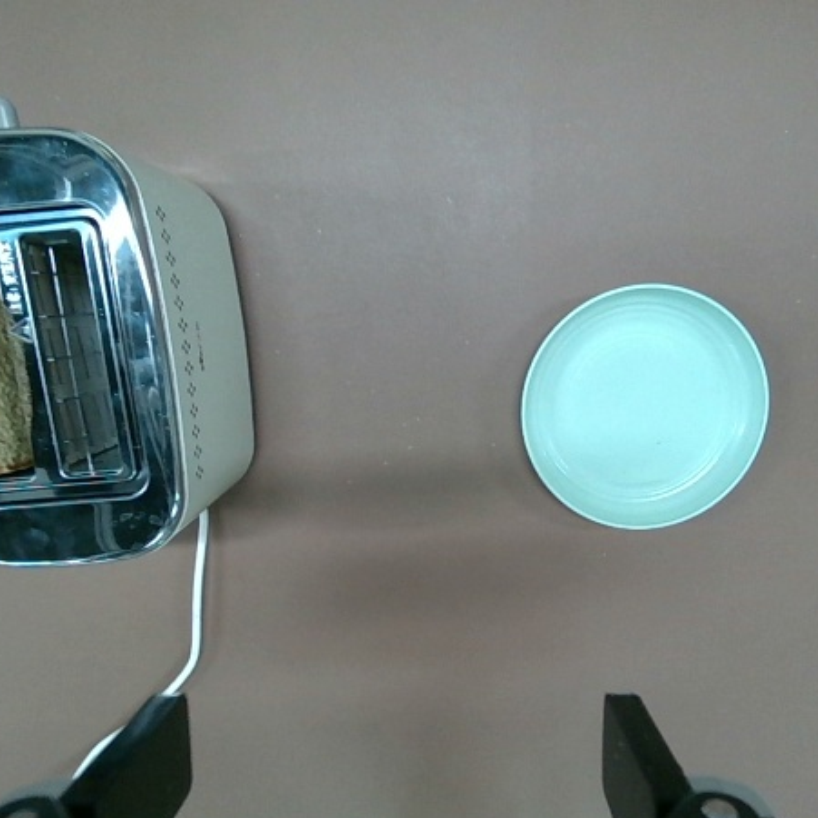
Should a stitched panorama frame go on the right or left edge to reveal more space on the side of the gripper opposite the toaster?
Answer: right
After exchanging the two side halves of this picture, would the right half contain the toaster?
Answer: yes
